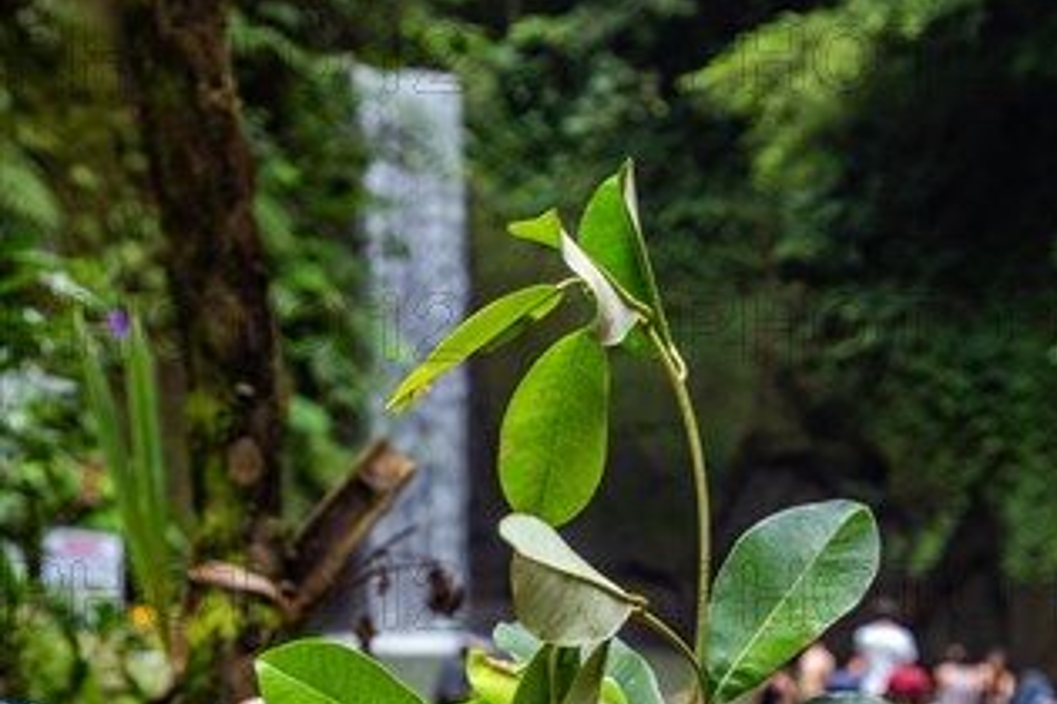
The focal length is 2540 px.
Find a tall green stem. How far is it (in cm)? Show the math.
Location: (696, 481)
Opposite edges: (652, 330), (702, 658)
Size in the image = sqrt((702 - 652)^2 + (658 - 330)^2) = 332 px
True size ≈ 13.8 cm
Distance = focal length * true size / size in the image = 2540 * 13.8 / 332 = 105.6 cm
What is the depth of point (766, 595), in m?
1.120
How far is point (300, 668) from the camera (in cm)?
109.5
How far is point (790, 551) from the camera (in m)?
1.122
